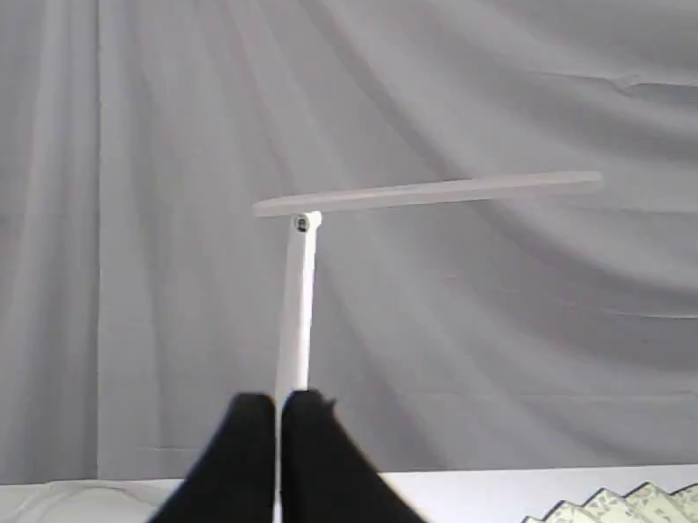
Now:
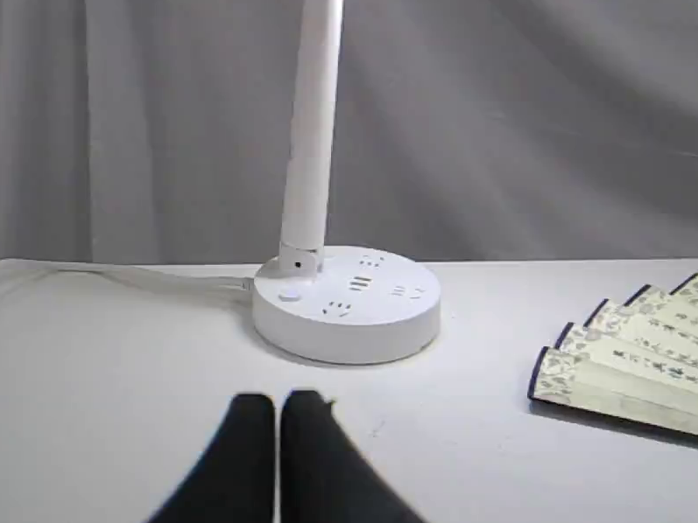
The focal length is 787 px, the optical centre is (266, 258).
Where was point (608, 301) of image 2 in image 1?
[529, 518]
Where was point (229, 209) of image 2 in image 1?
[222, 378]
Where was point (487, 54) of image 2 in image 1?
[447, 239]
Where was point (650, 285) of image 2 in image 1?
[564, 500]
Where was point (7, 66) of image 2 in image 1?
[29, 258]
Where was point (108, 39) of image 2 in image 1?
[117, 235]
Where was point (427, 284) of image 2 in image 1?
hidden
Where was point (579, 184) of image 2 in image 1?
[536, 349]
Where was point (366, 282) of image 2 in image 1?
hidden
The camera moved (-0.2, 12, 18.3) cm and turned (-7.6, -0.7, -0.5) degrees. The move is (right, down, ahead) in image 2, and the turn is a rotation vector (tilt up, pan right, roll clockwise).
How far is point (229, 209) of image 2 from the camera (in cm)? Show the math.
Same point in image 1: (222, 378)
Lens distortion: small
With the camera's turn undone = (222, 378) rotated by (7.6, 0.7, 0.5) degrees = (232, 272)
Disparity in y = 272 - 209 = 63 px
Pixels from centre = 272 - 258 = 14 px
Depth = (focal length * move down - pixels from centre * move ahead) / disparity = (787 * 12 - 14 * 18.3) / 63 = (9444 - 256.2) / 63 = 9187.8 / 63 = 145.8 cm
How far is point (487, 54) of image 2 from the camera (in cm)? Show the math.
Same point in image 1: (447, 239)
Lens distortion: small
With the camera's turn undone = (447, 239) rotated by (7.6, 0.7, 0.5) degrees = (460, 135)
Disparity in y = 135 - 54 = 81 px
Pixels from centre = 135 - 258 = -123 px
Depth = (focal length * move down - pixels from centre * move ahead) / disparity = (787 * 12 - (-123) * 18.3) / 81 = (9444 - (-2250.9)) / 81 = 11694.9 / 81 = 144.4 cm
